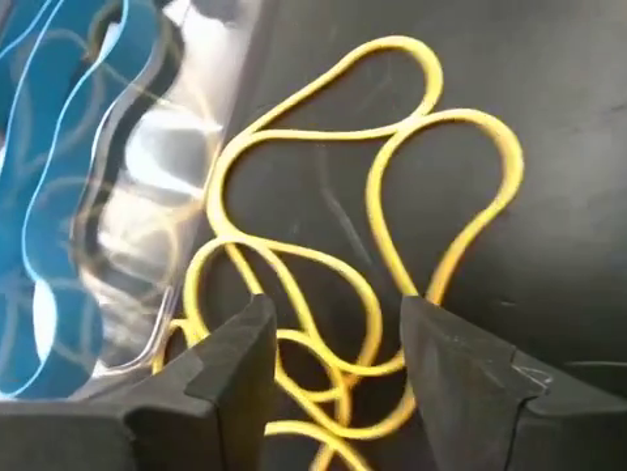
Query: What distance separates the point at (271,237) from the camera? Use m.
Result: Approx. 0.128 m
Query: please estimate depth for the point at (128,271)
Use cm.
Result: Approx. 13.9 cm
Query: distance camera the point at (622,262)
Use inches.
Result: Approx. 3.9 in
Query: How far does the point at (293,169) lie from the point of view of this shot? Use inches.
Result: Approx. 5.0 in
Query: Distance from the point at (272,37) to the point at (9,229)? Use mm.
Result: Approx. 108 mm
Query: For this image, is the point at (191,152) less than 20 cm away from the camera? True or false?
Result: True
